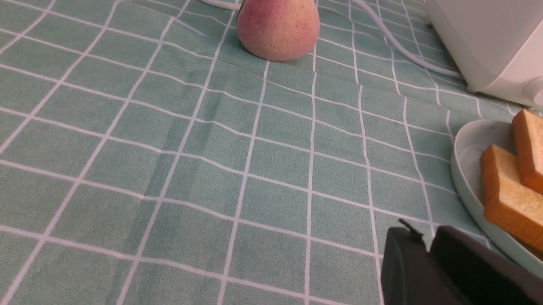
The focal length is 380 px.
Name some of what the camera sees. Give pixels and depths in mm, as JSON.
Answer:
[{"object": "peach", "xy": [278, 27], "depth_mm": 330}]

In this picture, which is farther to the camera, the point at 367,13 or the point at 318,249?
the point at 367,13

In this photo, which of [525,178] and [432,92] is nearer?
[525,178]

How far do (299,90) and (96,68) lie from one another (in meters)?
0.168

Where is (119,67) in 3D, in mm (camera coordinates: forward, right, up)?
(290, -117, 68)

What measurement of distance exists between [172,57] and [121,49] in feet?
0.129

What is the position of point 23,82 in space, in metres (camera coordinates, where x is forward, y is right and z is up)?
(0.249, -0.162, 0.049)

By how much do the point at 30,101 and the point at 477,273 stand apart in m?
0.256

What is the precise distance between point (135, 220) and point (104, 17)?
204 mm

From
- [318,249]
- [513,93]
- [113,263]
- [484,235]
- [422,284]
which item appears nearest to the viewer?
[422,284]

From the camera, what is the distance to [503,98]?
0.442 m

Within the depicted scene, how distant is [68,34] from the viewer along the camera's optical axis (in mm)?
295

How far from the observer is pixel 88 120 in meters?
0.245

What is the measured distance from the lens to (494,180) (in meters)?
0.301

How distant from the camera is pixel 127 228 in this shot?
20.4 centimetres

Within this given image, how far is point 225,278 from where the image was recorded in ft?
0.668

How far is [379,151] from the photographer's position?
1.080ft

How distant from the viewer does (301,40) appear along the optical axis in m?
0.345
